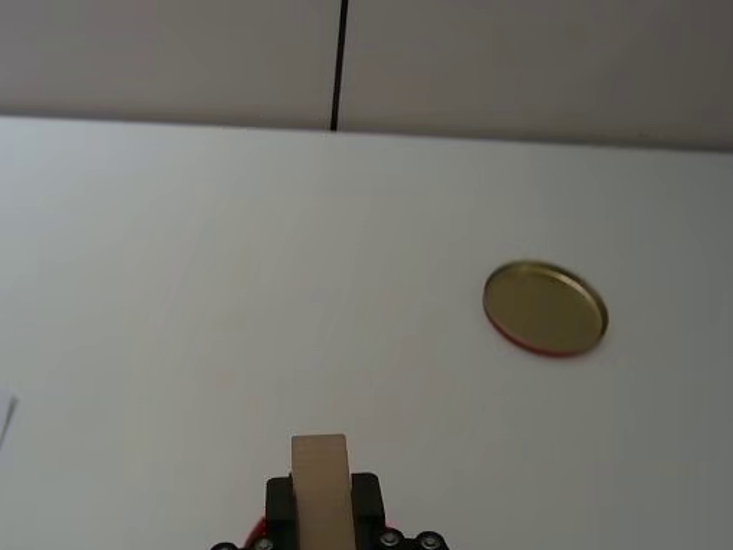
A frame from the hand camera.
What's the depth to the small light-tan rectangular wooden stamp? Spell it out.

One hundred sixty-three millimetres

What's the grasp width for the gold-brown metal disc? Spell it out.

Sixty-three millimetres

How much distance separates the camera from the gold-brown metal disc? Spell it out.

Two hundred eighty-nine millimetres

